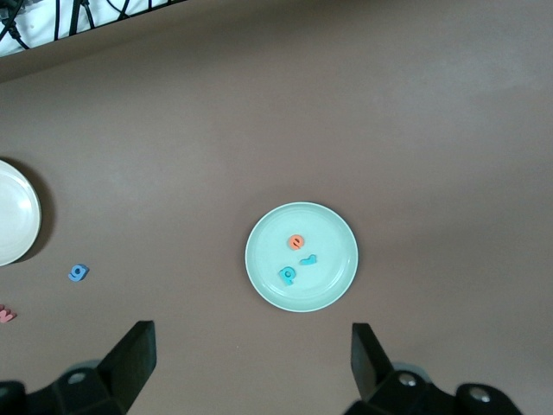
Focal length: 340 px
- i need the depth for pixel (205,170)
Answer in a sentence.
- The depth is 600 mm.
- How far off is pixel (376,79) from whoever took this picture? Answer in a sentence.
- The depth is 578 mm.
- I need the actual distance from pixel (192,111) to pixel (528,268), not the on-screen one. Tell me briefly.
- Just about 670 mm.
